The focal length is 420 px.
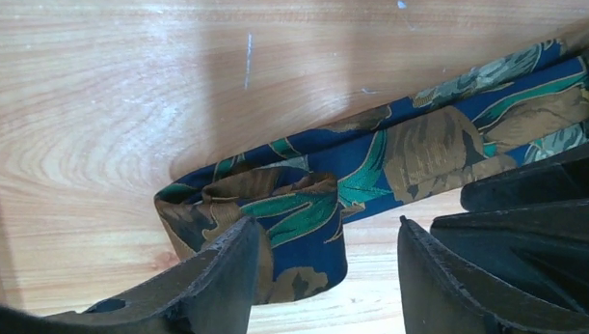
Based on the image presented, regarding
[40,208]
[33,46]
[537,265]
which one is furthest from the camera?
[40,208]

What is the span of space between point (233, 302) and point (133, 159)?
0.347 ft

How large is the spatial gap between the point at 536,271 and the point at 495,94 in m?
0.10

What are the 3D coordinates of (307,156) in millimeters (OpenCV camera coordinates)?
(7, -4, 190)

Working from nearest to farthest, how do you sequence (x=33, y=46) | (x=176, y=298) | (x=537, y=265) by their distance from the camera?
(x=176, y=298) → (x=537, y=265) → (x=33, y=46)

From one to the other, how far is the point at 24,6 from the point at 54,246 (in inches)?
4.07

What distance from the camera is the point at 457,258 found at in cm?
10.3

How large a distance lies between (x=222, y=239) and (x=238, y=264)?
11 millimetres

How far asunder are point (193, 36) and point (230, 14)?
0.02 metres

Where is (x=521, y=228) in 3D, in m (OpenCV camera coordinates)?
(0.067, 0.018, 0.116)

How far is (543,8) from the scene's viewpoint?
18.8 centimetres

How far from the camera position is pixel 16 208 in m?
0.19

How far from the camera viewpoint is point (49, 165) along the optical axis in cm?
18.8

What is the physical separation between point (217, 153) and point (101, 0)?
0.07 metres

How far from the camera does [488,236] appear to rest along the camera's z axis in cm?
12.7

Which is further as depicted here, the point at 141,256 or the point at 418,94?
the point at 141,256

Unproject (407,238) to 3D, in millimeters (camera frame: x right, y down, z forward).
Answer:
(35, 23, 127)

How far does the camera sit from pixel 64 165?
18.8 centimetres

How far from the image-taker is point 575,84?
0.19 meters

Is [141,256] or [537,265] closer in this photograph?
[537,265]

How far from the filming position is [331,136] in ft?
0.62

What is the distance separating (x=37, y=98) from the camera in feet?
0.58

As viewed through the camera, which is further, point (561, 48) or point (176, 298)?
point (561, 48)
